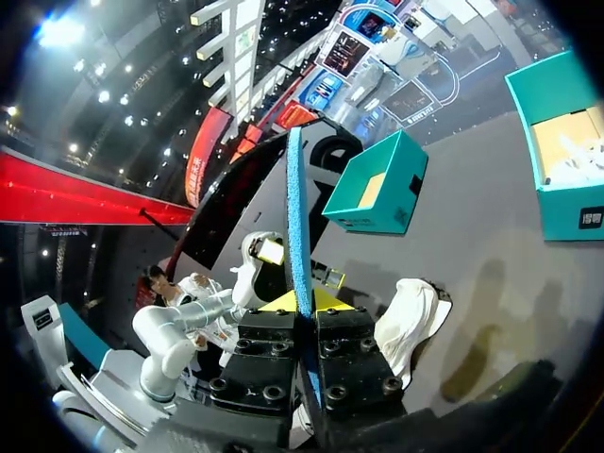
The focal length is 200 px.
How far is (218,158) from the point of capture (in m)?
5.767

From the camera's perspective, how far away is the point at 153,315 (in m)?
0.373

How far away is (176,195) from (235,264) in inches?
181.84

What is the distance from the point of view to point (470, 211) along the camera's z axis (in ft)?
1.108

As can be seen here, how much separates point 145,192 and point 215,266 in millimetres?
4675

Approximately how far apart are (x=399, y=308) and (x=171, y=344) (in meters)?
0.528

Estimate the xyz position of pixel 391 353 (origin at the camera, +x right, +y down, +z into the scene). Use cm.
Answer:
(13.6, 21.8, 24.5)

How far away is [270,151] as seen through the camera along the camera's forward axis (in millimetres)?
2741

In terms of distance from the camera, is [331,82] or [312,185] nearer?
[312,185]

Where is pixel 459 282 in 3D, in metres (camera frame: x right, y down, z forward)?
(0.297, 0.127, 0.291)

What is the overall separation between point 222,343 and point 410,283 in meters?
1.433

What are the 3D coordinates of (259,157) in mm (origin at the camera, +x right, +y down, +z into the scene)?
(-672, -856, 2700)

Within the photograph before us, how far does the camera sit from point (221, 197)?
257.0 centimetres

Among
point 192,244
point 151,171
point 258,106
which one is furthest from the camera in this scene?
point 258,106

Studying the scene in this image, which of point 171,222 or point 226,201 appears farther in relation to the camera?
point 171,222

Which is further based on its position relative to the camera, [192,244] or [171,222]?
[171,222]

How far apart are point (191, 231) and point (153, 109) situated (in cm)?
417.5

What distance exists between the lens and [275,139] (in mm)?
2748

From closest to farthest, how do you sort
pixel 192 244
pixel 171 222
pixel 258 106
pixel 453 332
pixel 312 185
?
pixel 453 332, pixel 192 244, pixel 312 185, pixel 171 222, pixel 258 106

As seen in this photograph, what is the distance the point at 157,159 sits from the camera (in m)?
4.664

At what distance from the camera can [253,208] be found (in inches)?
103.14

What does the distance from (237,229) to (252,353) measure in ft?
8.670

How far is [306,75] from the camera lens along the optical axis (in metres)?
6.265
